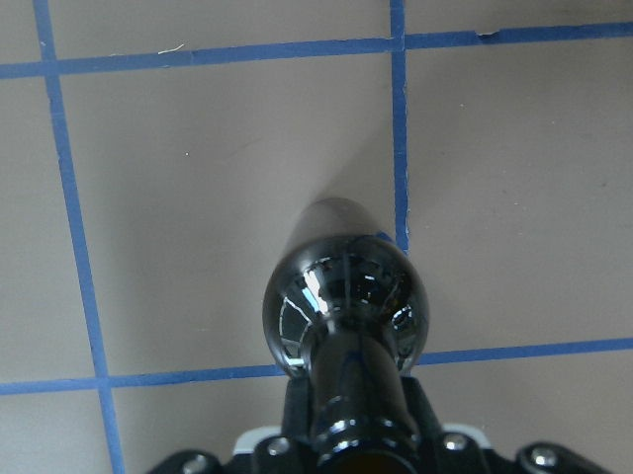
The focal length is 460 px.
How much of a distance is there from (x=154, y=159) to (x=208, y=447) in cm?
23.7

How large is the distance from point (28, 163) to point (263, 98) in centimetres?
17.6

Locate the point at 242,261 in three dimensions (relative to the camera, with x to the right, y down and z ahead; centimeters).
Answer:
(-6.0, 2.0, 34.6)

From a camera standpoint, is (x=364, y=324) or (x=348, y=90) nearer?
(x=364, y=324)

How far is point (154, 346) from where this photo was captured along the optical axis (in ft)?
1.175

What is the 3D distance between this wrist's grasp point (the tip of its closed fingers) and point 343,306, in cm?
3.5

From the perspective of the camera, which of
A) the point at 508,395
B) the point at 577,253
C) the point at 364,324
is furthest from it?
the point at 508,395

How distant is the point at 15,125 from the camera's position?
32.2 cm

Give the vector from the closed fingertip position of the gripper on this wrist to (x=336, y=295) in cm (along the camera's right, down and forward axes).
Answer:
(-0.5, -3.6, 1.5)

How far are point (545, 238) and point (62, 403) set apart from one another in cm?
40.2

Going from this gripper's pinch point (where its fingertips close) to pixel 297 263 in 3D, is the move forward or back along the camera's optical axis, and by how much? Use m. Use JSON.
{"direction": "forward", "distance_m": 0.032}

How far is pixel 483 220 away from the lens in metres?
0.344

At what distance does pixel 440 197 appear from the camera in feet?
1.113

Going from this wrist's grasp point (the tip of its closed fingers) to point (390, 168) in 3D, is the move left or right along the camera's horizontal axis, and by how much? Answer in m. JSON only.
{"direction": "right", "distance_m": 0.039}

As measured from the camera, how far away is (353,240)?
0.191m

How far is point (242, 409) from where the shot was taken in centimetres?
37.1

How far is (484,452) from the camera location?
115 mm

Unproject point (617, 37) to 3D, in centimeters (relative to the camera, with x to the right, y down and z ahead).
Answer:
(20.8, -13.9, 31.9)

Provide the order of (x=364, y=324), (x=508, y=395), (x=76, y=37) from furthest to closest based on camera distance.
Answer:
(x=508, y=395), (x=76, y=37), (x=364, y=324)

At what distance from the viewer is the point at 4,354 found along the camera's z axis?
0.357 meters

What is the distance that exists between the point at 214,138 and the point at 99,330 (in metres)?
0.174

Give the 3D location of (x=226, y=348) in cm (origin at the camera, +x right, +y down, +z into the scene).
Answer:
(-7.5, 9.0, 36.0)

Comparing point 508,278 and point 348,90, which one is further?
point 508,278

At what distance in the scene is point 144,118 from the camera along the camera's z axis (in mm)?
323

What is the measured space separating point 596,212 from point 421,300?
9.19 inches

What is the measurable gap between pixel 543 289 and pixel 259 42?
28.1 cm

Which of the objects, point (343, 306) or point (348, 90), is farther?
point (348, 90)
